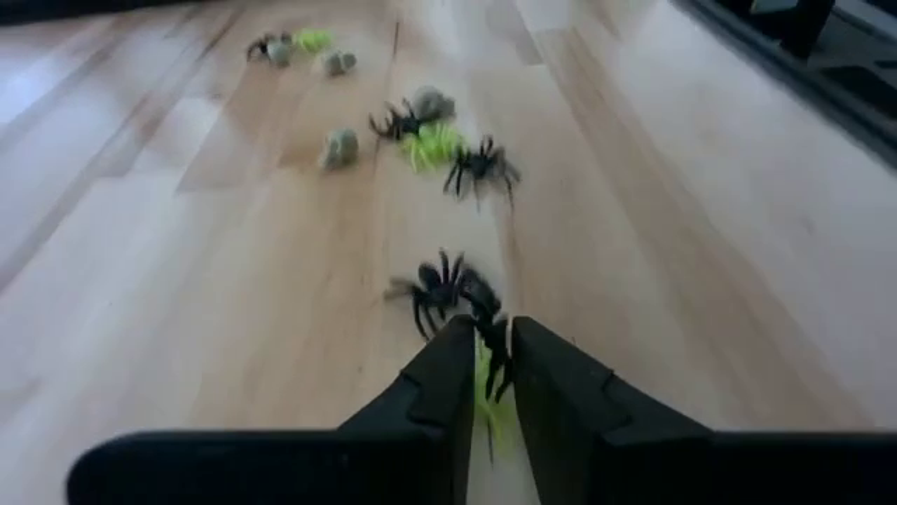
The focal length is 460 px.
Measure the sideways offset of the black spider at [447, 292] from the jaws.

Left 1.2cm.

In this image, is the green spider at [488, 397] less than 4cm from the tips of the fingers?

Yes.

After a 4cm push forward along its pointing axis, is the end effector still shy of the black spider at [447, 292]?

No.

